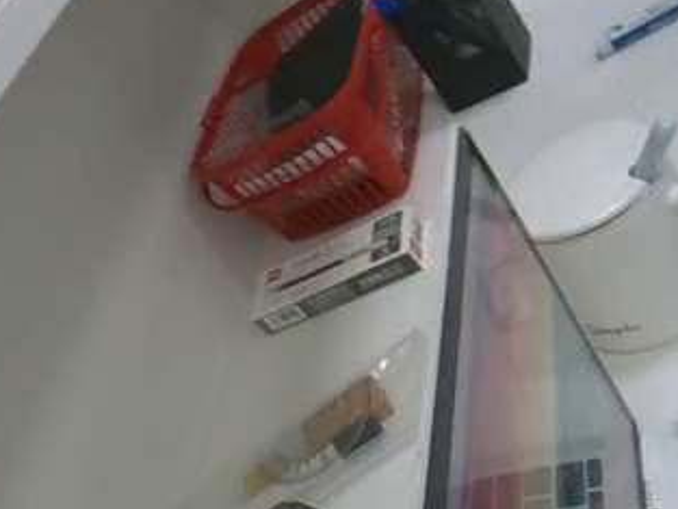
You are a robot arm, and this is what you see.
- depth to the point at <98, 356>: 591 mm
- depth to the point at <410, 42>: 734 mm
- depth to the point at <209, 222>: 754 mm
